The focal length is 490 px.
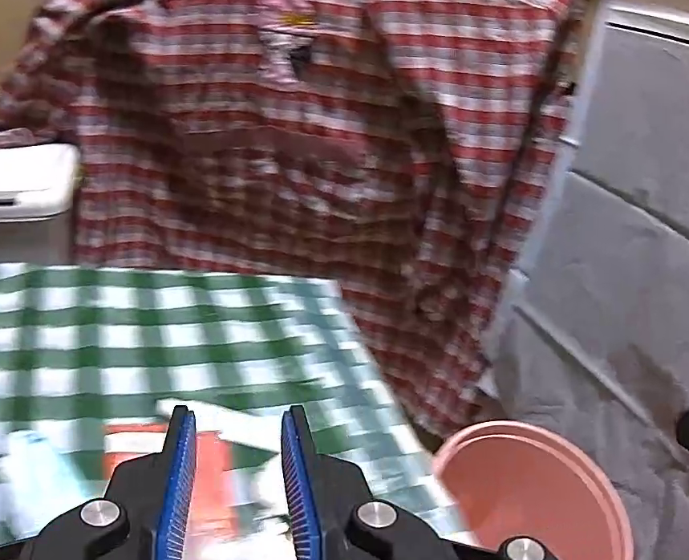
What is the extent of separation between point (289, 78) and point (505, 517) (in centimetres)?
67.3

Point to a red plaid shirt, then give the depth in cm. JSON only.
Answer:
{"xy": [305, 111], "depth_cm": 70.5}

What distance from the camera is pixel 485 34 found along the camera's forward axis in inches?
22.19

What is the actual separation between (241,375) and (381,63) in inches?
18.27

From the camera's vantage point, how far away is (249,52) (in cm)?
68.3

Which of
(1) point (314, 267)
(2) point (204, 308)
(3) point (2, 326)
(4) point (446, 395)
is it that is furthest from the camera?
(1) point (314, 267)

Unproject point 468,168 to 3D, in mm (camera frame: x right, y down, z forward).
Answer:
(161, -141, 608)

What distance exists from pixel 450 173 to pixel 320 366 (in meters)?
0.329

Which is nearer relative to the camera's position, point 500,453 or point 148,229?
point 500,453

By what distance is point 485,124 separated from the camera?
0.592 m

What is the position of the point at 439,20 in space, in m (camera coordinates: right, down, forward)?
(0.138, -0.334, 0.576)

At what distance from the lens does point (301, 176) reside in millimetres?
747

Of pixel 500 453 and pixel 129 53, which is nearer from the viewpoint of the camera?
pixel 500 453

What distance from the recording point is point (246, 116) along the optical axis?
0.727 metres

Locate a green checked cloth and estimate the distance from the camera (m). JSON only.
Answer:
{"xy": [95, 337], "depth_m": 0.404}

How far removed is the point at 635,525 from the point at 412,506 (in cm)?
31.4

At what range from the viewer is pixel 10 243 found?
1.763ft

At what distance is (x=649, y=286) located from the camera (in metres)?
0.468

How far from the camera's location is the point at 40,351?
0.366 m
